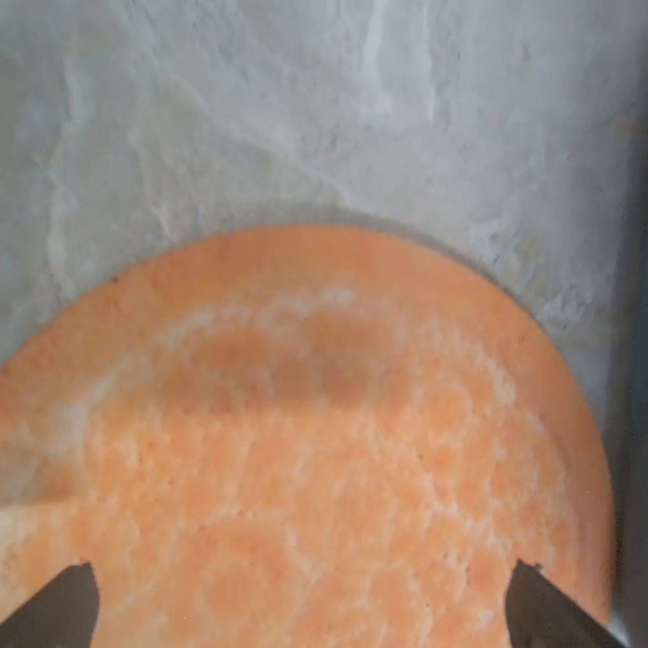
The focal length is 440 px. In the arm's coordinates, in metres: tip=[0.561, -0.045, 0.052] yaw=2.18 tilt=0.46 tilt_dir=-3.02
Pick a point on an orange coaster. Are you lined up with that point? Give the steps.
Orange coaster: at (257, 462)
Going straight down, the gripper lands at: (288, 510)
Gap right in the image ~ -0.007 m
Gap up in the image ~ 0.014 m
Image right, in the arm's axes = (cos(yaw), sin(yaw)) = (cos(2.18), sin(2.18)) = (-0.572, 0.820)
Image up, in the arm's axes = (-sin(yaw), cos(yaw)) = (-0.820, -0.572)
Move = gap right * image right + gap up * image up = -0.007 * (-0.572, 0.820) + 0.014 * (-0.820, -0.572) = (-0.007, -0.014) m
Target = tip + move = (0.561, -0.045) + (-0.007, -0.014) = (0.554, -0.059) m
Length of the move = sqrt((-0.007)**2 + (-0.014)**2) = 0.016 m
Lined up (within 0.02 m)? 0.016 < 0.02, so yes
